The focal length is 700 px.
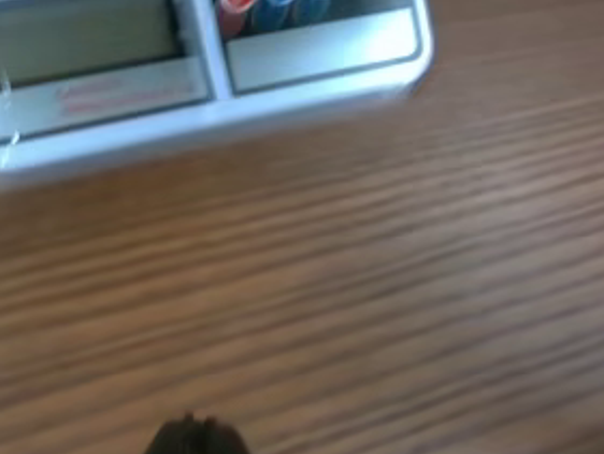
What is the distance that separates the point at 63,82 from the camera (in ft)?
0.60

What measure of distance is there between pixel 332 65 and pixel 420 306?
0.09 metres

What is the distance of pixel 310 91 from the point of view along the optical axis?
0.21 metres

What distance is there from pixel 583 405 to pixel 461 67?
5.01 inches

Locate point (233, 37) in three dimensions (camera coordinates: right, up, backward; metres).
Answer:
(-0.021, 0.056, -0.204)

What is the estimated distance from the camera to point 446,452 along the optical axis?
0.24 meters

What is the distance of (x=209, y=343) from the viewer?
0.697ft

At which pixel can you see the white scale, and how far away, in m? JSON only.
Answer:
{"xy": [164, 29], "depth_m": 0.196}

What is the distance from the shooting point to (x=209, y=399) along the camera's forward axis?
8.32 inches

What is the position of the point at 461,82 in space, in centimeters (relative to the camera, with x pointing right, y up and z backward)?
(5.5, 5.1, -25.3)

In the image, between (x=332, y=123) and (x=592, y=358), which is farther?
(x=592, y=358)

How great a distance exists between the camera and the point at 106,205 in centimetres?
20.3

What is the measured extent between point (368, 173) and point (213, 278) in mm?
64

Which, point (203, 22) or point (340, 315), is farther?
point (340, 315)

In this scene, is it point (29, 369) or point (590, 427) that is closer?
point (29, 369)

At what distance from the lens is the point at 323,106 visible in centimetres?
22.7

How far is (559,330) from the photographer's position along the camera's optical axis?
26.1 centimetres

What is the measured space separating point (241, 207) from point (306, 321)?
4.2cm
